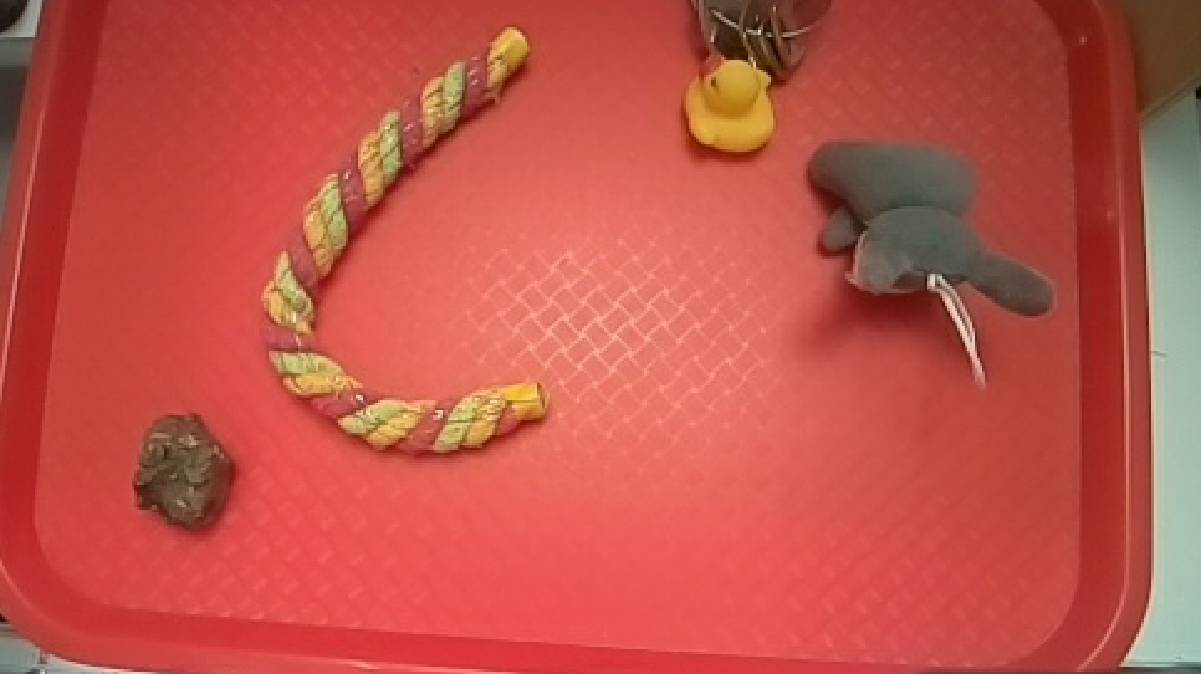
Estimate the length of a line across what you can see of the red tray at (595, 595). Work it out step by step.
Actual size: about 42.5 cm
Edge pixels: (0, 252), (1144, 327)
Apparent size = sqrt((1144 - 0)^2 + (327 - 252)^2) = 1146 px
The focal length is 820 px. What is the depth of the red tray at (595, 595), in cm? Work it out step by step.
Depth = focal length * actual size / apparent size = 820 * 42.5 / 1146 = 30.4 cm
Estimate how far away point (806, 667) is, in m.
0.284
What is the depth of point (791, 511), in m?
0.294
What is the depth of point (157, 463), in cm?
28.4
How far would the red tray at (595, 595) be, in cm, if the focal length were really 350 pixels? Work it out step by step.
Depth = focal length * actual size / apparent size = 350 * 42.5 / 1146 = 13.0 cm
